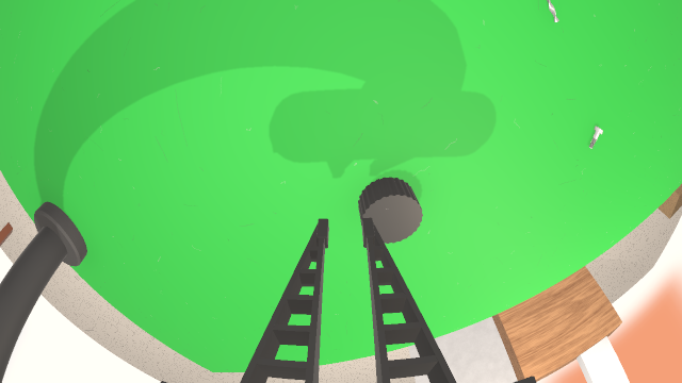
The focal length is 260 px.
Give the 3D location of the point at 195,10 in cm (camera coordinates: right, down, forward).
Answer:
(-8.4, -10.5, 11.1)

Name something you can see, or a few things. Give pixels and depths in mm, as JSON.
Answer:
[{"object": "bolt", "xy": [595, 136], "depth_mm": 157}, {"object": "cap", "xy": [391, 209], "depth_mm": 166}]

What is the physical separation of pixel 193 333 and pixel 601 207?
0.58 meters

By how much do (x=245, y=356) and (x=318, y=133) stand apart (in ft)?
1.25

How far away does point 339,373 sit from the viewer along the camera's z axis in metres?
2.13

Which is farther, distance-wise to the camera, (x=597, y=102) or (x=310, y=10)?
(x=597, y=102)

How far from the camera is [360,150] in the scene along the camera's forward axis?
167mm

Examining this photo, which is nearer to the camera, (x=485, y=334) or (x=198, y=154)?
(x=198, y=154)

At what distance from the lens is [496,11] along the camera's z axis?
0.382 feet

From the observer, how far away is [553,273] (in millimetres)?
276

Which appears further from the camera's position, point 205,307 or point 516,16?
point 205,307

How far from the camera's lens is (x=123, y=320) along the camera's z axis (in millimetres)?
1653

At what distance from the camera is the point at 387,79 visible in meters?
0.14

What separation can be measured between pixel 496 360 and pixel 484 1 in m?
1.74

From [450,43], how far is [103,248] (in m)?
0.38

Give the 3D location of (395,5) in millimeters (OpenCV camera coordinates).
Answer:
(30, -103, 119)

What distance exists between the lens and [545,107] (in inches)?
5.95

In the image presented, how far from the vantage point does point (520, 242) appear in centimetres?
22.8
